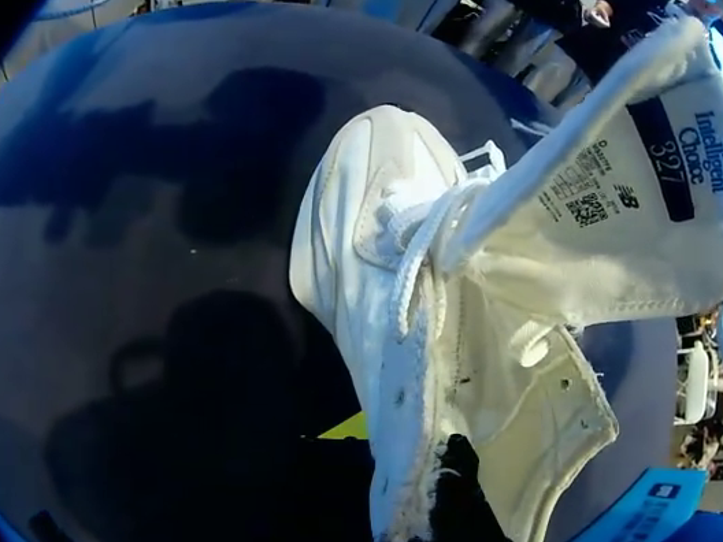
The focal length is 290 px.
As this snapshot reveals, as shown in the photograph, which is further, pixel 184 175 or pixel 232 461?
pixel 184 175

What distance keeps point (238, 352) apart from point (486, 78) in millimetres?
413

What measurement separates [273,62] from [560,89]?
1.18m

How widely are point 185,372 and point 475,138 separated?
294 mm

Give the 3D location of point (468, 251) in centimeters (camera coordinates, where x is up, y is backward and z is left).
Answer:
(0.6, -7.2, -2.8)

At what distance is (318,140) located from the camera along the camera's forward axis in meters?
0.19

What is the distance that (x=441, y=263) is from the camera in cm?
7.4

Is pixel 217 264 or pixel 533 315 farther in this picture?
pixel 217 264

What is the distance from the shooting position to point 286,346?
0.14 meters

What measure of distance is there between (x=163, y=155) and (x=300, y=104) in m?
0.11

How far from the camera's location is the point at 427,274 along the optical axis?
74 mm

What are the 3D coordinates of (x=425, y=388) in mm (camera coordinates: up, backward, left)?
(-26, -59, -14)

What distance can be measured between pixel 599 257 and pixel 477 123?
0.802ft

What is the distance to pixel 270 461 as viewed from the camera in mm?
123

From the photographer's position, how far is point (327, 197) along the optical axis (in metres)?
0.13

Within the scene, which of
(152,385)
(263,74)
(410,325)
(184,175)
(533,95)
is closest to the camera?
(410,325)

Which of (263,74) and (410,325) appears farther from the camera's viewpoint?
(263,74)

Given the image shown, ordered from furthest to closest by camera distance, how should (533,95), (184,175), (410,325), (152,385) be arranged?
(533,95) → (184,175) → (152,385) → (410,325)

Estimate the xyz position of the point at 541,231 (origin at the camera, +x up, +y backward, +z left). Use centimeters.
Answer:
(1.2, -6.9, -4.9)

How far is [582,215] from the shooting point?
0.06 m

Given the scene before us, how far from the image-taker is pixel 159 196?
14.6 cm

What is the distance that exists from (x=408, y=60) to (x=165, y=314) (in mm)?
323

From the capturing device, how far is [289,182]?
0.567 ft
